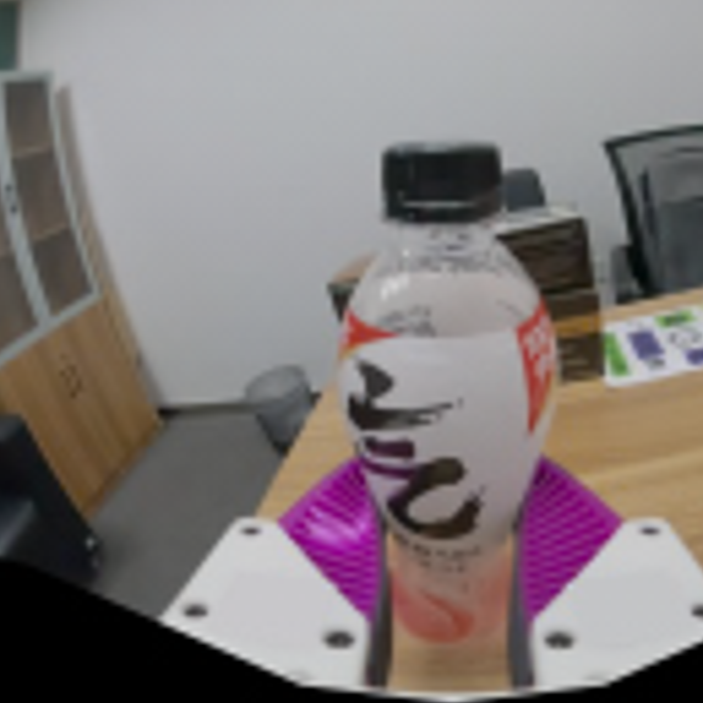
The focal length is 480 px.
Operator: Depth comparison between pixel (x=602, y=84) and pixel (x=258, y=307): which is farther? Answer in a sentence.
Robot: Pixel (x=258, y=307) is the more distant one.
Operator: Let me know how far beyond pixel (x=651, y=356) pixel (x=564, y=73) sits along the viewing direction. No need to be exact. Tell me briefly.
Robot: Just about 0.8 metres.
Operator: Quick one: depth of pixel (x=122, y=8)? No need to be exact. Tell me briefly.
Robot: 1.5 metres from the camera.
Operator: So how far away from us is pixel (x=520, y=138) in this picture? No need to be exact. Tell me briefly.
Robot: Maybe 1.4 metres.
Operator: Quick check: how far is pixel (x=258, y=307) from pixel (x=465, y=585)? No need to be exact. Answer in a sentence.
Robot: It's about 1.9 metres.
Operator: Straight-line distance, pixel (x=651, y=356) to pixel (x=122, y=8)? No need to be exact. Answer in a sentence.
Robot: The distance is about 2.4 metres.
